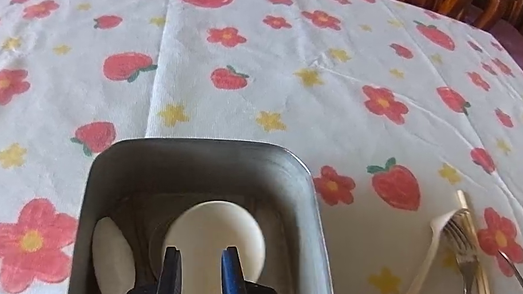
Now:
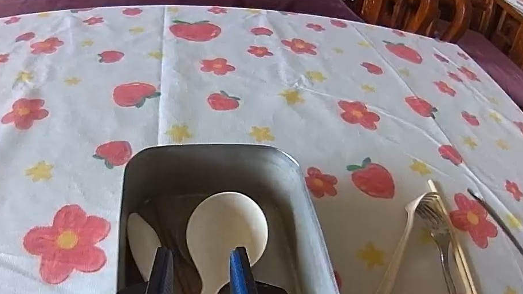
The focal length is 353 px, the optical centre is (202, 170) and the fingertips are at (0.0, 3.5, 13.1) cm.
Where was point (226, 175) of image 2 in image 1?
[220, 176]
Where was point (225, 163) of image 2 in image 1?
[219, 161]
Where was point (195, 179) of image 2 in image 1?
[182, 178]
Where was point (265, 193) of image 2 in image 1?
[266, 198]
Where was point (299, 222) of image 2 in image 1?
[303, 239]
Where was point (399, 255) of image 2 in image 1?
[418, 285]
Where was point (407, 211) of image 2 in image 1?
[432, 229]
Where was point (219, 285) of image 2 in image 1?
out of view
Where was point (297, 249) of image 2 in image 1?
[298, 273]
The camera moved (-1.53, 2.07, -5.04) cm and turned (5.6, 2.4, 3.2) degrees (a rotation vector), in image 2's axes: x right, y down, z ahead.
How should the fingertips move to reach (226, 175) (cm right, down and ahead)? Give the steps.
In image 1: (220, 176)
Lens distortion: small
Corrected for the turn = (220, 176) rotated by (-5.6, -2.4, -3.2) degrees = (207, 210)
Disparity in y = 210 - 175 = 35 px
Pixels from centre = 210 - 170 = 40 px
Depth = (focal length · move down - pixels from centre · move ahead) / disparity = (353 · 2.07 - 40 · (-5.04)) / 35 = (730.71 - (-201.6)) / 35 = 932.31 / 35 = 26.6 cm
Right of the camera = (x - centre x) · depth / focal length = (226 - 202) · 26.6 / 353 = 1.8 cm
Down from the camera = (y - centre y) · depth / focal length = (175 - 170) · 26.6 / 353 = 0.4 cm
Offset = (right, down, depth) - fingertips = (1.8, 0.4, 26.6) - (0.0, 3.5, 13.1) = (1.8, -3.1, 13.5) cm
Between the fingers? no
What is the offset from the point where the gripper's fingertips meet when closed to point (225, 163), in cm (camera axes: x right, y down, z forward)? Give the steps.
In image 1: (219, 161)
Lens distortion: small
Corrected for the turn = (219, 161) rotated by (-5.6, -2.4, -3.2) degrees = (205, 195)
Disparity in y = 195 - 163 = 32 px
Pixels from centre = 195 - 170 = 25 px
Depth = (focal length · move down - pixels from centre · move ahead) / disparity = (353 · 2.07 - 25 · (-5.04)) / 32 = (730.71 - (-126)) / 32 = 856.71 / 32 = 26.8 cm
Right of the camera = (x - centre x) · depth / focal length = (225 - 202) · 26.8 / 353 = 1.7 cm
Down from the camera = (y - centre y) · depth / focal length = (163 - 170) · 26.8 / 353 = -0.5 cm
Offset = (right, down, depth) - fingertips = (1.7, -0.5, 26.8) - (0.0, 3.5, 13.1) = (1.7, -4.0, 13.7) cm
Between the fingers? no
